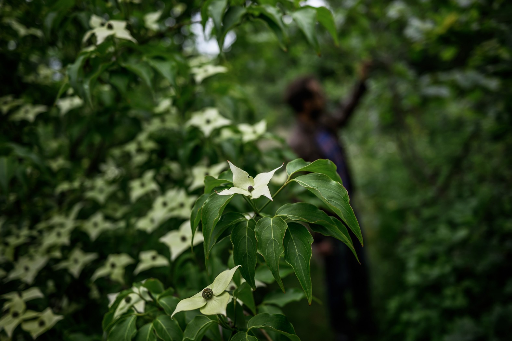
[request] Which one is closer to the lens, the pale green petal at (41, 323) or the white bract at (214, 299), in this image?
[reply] The white bract.
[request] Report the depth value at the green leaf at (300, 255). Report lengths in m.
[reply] ~0.338 m.
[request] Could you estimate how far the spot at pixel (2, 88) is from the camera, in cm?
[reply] ~62.7 cm.
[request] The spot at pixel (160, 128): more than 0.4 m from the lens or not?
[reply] Yep.
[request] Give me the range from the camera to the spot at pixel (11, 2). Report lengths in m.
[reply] ~0.626 m.
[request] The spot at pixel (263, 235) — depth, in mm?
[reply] ~335 mm.
